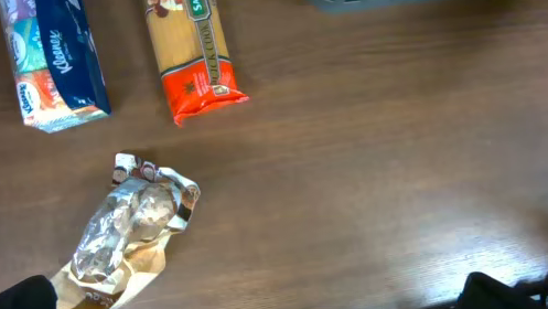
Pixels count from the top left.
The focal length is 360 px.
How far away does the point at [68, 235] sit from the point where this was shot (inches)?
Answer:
Roughly 16.0 inches from the viewpoint.
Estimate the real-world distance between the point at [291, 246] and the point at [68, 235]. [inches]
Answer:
~10.1 inches
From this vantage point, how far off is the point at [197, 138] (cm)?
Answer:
Depth: 42.9 centimeters.
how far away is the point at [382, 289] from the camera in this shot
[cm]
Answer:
Around 42.2 centimeters.
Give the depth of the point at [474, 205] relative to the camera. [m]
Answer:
It's about 0.442 meters away.
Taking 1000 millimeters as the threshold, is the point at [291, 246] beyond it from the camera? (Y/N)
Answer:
N
